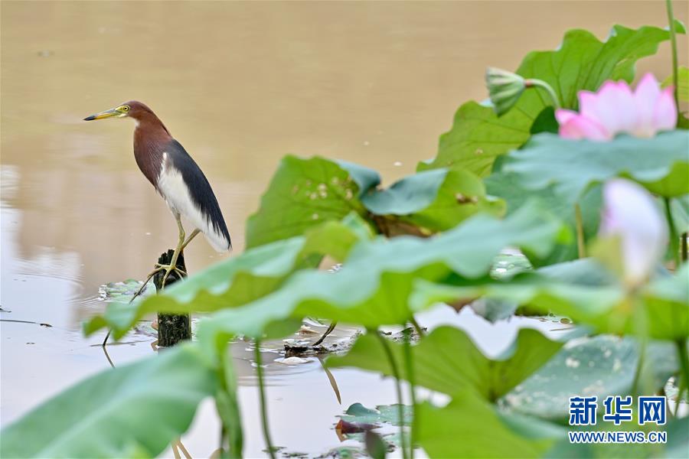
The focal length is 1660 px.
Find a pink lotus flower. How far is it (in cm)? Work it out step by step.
Location: (619, 112)
Edge pixels: (558, 121), (673, 102)
Size in the image = sqrt((673 - 558)^2 + (121 - 102)^2) = 117 px
True size ≈ 17.2 cm
Distance = focal length * true size / size in the image = 1660 * 17.2 / 117 = 244.0 cm
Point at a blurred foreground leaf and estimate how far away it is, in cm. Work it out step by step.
Location: (456, 361)
Edge pixels: (330, 359), (546, 361)
Size in the image = sqrt((546 - 330)^2 + (361 - 359)^2) = 216 px
True size ≈ 31.9 cm
Distance = focal length * true size / size in the image = 1660 * 31.9 / 216 = 245.2 cm
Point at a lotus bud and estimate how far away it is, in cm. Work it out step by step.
Location: (634, 229)
Edge pixels: (620, 178), (647, 279)
Size in the image = sqrt((647 - 620)^2 + (279 - 178)^2) = 105 px
True size ≈ 12.9 cm
Distance = focal length * true size / size in the image = 1660 * 12.9 / 105 = 203.9 cm
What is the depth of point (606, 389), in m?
2.473
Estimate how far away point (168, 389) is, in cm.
224.3
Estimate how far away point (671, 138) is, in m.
2.457
